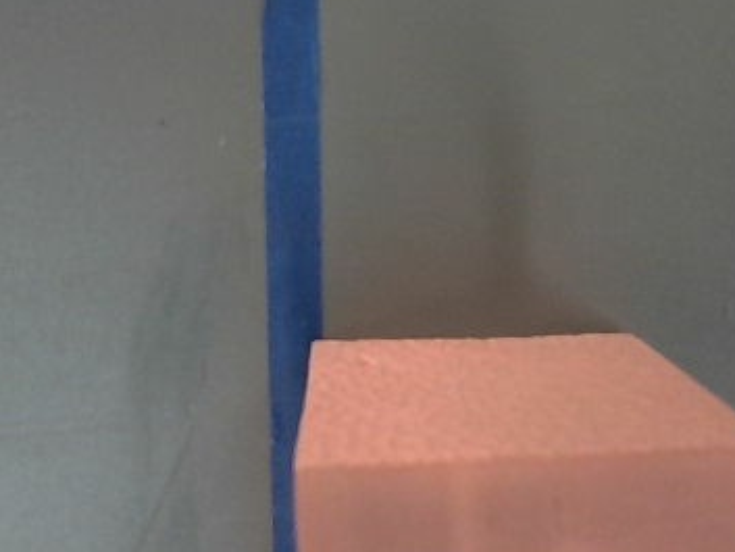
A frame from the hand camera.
Work out how far the point at (5, 59) is from the camera's viewpoint. In cm, please.
The camera is 16.9 centimetres from the point at (5, 59).
Please compare the point at (117, 126) and the point at (330, 446) and say which is nearer to the camera.
The point at (330, 446) is the nearer one.
What is the distance between the camera and the point at (675, 63), in cm?
The camera is 16.9 centimetres from the point at (675, 63).
How far off is the point at (53, 169) from whoever took this picture, in cm?
I'd estimate 17.2 centimetres.
